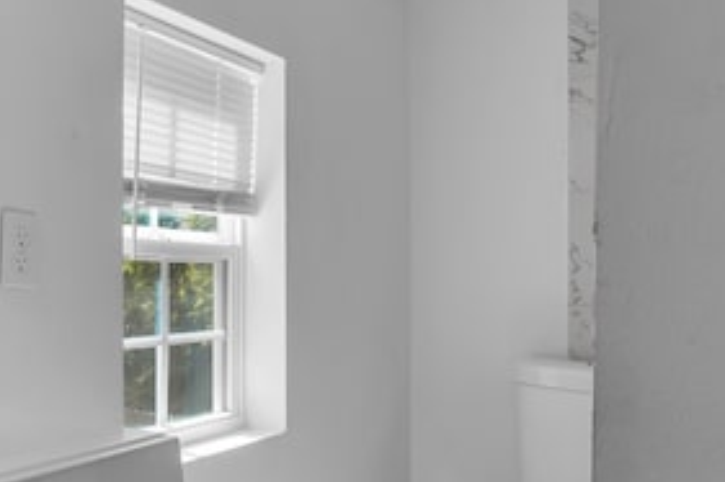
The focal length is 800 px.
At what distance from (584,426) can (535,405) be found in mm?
137

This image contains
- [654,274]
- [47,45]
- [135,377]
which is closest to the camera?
[654,274]

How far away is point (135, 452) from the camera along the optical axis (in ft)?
2.62

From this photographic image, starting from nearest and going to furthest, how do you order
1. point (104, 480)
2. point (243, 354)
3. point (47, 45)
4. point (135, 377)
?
point (104, 480)
point (47, 45)
point (135, 377)
point (243, 354)

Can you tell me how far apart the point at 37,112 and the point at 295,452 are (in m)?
1.04

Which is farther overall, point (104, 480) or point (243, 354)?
point (243, 354)

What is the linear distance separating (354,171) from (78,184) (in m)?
1.09

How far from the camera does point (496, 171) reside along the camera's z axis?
8.37 ft

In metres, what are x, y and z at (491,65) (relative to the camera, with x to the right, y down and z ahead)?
(0.38, -0.54, 2.57)

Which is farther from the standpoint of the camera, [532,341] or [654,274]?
[532,341]

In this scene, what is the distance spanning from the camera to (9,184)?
113 centimetres

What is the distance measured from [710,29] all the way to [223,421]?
5.51 ft

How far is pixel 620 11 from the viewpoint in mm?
254

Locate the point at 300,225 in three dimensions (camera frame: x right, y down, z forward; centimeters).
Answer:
(-16, -4, 197)

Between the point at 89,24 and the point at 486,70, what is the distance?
1532 millimetres

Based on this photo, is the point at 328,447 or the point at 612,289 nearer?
the point at 612,289

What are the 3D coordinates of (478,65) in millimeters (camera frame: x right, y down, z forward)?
(344, -542, 2588)

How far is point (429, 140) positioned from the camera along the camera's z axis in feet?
8.64

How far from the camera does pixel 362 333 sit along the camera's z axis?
228cm

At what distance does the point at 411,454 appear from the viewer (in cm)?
261

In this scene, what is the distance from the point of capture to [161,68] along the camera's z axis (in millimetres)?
1624

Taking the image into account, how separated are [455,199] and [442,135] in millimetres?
209

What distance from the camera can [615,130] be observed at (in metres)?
0.26
